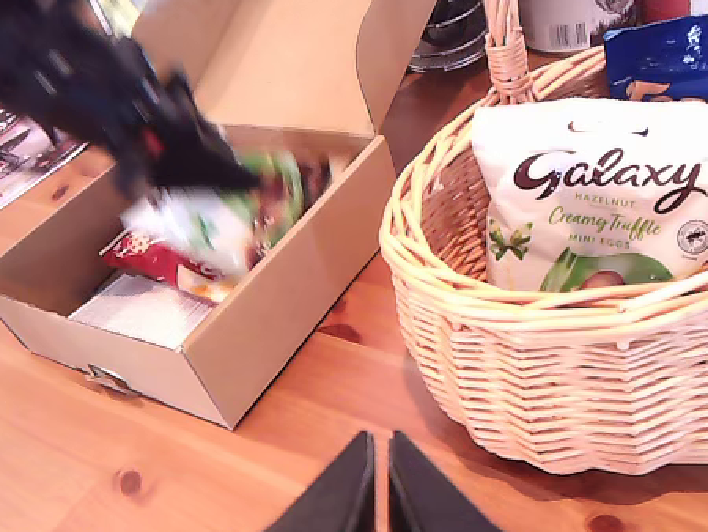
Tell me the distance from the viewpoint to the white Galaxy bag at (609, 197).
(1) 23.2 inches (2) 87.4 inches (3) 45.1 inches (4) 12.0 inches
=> (4) 12.0 inches
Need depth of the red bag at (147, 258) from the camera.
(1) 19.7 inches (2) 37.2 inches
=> (1) 19.7 inches
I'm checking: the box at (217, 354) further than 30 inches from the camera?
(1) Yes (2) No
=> (2) No
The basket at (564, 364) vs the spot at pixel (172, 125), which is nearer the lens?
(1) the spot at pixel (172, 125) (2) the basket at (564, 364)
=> (2) the basket at (564, 364)
